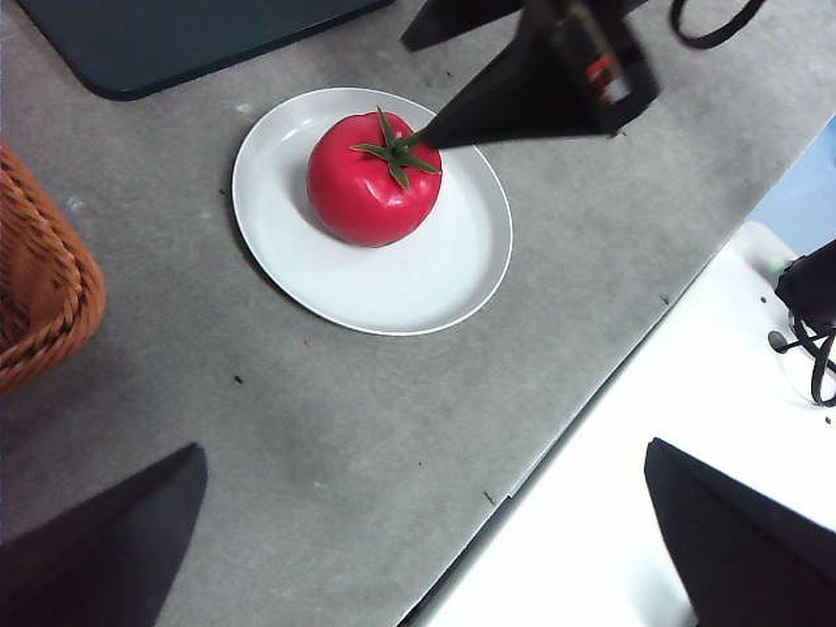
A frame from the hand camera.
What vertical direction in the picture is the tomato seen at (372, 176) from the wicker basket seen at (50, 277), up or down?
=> up
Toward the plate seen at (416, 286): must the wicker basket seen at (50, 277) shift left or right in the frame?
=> right
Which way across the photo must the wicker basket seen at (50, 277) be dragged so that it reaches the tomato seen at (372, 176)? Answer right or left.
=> right
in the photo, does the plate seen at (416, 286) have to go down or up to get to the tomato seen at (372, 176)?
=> up
